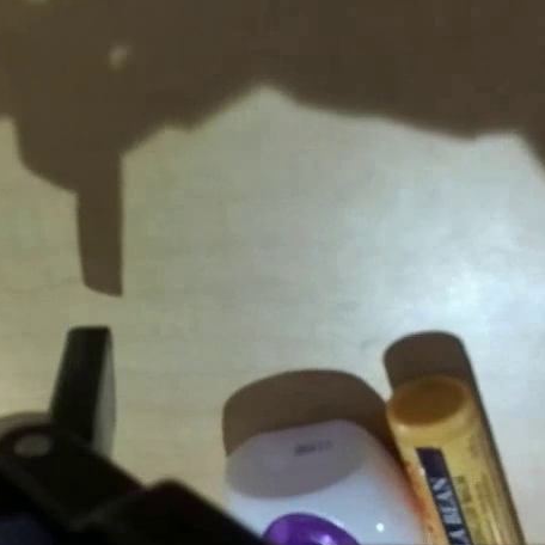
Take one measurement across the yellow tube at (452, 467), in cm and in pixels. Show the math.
True span ≈ 1.6 cm
Opposite edges: (411, 482), (495, 453)
Span in the image = sqrt((495 - 411)^2 + (482 - 453)^2) = 89 px
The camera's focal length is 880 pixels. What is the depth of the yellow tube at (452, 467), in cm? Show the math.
Distance = focal length * true span / span in the image = 880 * 1.6 / 89 = 15.8 cm
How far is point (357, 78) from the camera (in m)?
0.142
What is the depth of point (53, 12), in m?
0.147
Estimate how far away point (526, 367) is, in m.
0.162
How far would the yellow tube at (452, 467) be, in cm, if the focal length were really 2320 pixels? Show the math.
Distance = focal length * true span / span in the image = 2320 * 1.6 / 89 = 41.7 cm
